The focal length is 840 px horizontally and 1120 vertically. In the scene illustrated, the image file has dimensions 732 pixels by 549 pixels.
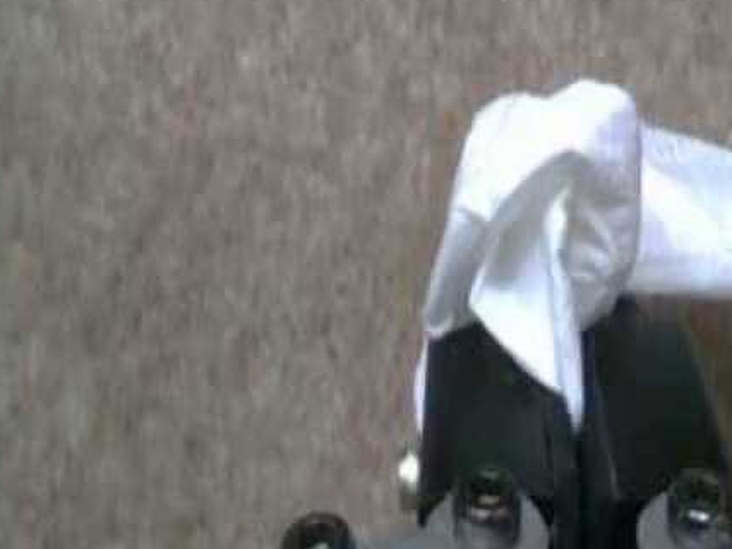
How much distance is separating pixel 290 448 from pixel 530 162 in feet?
0.165

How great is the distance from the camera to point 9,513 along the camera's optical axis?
13.0 cm

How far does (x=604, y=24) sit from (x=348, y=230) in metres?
0.056

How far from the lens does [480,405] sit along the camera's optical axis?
0.344 feet

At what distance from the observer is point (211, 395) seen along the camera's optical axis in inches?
5.26

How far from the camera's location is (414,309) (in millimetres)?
136

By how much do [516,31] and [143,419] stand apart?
0.081m

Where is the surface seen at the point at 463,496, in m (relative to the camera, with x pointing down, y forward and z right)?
(0.018, 0.093, 0.011)

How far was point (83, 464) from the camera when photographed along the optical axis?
0.132 m

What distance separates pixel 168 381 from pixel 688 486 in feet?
0.262

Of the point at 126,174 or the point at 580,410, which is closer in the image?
the point at 580,410

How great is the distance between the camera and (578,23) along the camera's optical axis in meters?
0.151

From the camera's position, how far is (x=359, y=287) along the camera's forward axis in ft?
0.451

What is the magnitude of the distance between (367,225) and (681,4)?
6.7 cm

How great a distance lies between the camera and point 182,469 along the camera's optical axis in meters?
0.130

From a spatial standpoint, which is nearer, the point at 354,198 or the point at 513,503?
the point at 513,503

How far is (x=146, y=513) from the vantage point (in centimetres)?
12.9

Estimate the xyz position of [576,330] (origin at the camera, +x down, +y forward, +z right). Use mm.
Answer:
(6, 109, 28)

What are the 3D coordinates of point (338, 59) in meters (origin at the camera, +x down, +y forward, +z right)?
(-0.029, 0.151, -0.004)
